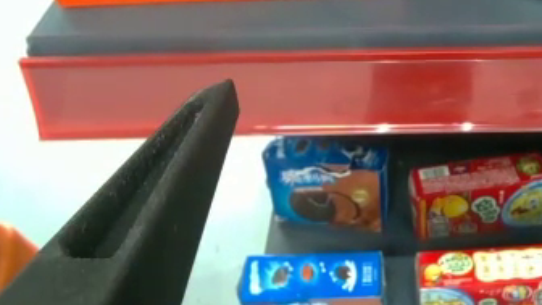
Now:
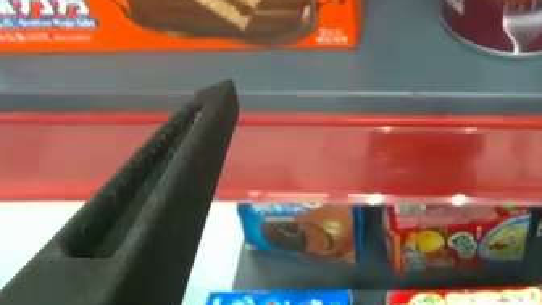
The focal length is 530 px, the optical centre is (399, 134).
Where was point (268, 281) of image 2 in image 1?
[299, 248]
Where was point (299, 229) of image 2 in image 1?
[327, 199]
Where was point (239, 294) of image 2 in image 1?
[274, 257]
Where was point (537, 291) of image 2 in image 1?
out of view
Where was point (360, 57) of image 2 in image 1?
[407, 1]
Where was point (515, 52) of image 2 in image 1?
out of view
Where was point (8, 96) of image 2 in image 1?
[91, 41]
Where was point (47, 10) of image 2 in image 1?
out of view
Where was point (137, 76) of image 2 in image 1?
[207, 22]
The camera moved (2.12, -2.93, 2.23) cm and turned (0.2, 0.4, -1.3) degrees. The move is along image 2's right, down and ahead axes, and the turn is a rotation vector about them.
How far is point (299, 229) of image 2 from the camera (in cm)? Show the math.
Same point in image 1: (327, 199)
Lens distortion: small
With the camera's turn undone = (327, 199) rotated by (-0.2, -0.4, 1.3) degrees = (322, 199)
Parallax in y = 199 - 229 = -30 px
Pixels from centre = 199 - 134 = 65 px
Depth = (focal length * move down - pixels from centre * move ahead) / parallax = (530 * (-2.93) - 65 * 2.23) / (-30) = (-1552.9 - 144.95) / (-30) = -1697.85 / (-30) = 56.6 cm
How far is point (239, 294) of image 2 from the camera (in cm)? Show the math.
Same point in image 1: (274, 257)
Lens distortion: small
With the camera's turn undone = (274, 257) rotated by (-0.2, -0.4, 1.3) degrees = (267, 256)
Parallax in y = 256 - 294 = -38 px
Pixels from centre = 256 - 134 = 122 px
Depth = (focal length * move down - pixels from centre * move ahead) / parallax = (530 * (-2.93) - 122 * 2.23) / (-38) = (-1552.9 - 272.06) / (-38) = -1824.96 / (-38) = 48.0 cm
